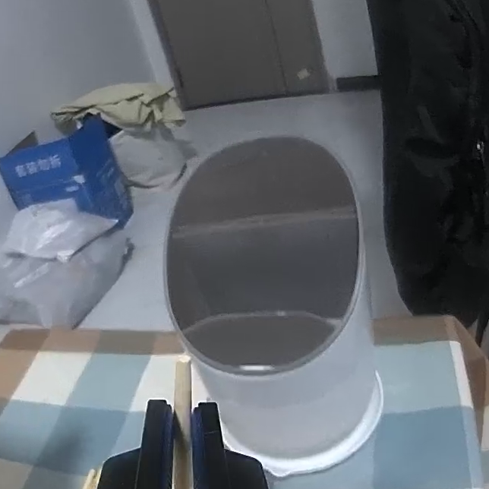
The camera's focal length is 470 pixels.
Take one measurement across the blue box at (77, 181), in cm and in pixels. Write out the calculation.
Actual size ≈ 34.9 cm
Opposite edges: (16, 205), (118, 166)
Size in the image = √((118 - 16)² + (205 - 166)²) = 109 px
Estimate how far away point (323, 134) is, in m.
1.751
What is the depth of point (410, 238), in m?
0.462
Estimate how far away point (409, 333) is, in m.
0.337
